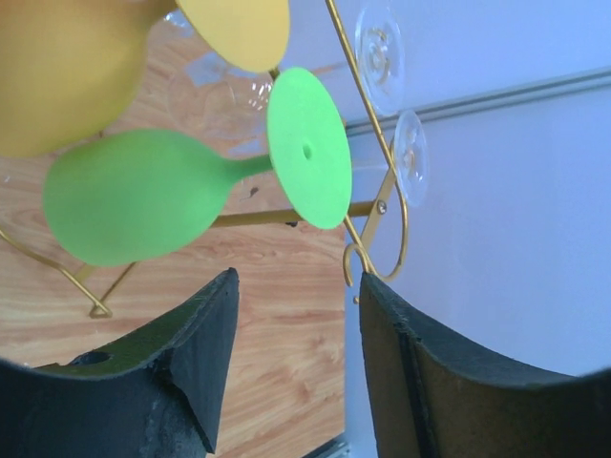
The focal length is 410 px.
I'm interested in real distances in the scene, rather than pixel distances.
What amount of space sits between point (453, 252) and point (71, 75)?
79.2 cm

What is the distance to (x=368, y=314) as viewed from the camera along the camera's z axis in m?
0.125

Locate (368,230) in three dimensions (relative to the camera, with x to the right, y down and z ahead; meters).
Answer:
(0.040, 0.001, 0.260)

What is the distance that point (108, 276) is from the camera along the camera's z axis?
0.458 meters

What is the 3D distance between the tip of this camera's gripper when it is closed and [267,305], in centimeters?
55.8

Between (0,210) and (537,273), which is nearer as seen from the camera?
(0,210)

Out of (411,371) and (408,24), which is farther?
(408,24)

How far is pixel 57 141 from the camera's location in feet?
0.717

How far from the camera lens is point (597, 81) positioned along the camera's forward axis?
2.452 feet

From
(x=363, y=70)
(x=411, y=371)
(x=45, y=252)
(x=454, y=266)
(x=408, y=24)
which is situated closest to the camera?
(x=411, y=371)

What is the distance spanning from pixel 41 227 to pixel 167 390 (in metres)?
0.411

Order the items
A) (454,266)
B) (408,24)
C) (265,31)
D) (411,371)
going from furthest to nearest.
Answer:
(454,266) → (408,24) → (265,31) → (411,371)

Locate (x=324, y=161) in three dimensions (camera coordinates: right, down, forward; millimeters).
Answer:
(9, -33, 202)

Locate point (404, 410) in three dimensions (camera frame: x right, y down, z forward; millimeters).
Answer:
(20, 37, 84)

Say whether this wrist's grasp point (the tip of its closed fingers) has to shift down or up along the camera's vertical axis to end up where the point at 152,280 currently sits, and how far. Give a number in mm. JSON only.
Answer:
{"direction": "down", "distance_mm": 44}

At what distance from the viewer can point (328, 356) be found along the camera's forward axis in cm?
85.6

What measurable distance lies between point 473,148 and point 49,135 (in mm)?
814

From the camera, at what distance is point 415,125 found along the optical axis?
0.992ft

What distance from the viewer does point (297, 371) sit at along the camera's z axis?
2.472ft

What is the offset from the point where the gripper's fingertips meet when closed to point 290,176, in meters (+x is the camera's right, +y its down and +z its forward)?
(-0.003, -0.041, 0.028)

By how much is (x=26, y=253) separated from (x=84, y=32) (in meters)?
0.283

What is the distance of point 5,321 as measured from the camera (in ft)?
1.215

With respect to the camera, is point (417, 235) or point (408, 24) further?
point (417, 235)

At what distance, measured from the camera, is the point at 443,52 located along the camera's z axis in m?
0.729

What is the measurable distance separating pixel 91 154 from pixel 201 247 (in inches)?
13.95

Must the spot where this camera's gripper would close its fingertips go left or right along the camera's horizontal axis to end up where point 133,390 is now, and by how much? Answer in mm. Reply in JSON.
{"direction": "left", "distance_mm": 20}

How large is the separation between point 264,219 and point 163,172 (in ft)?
0.384
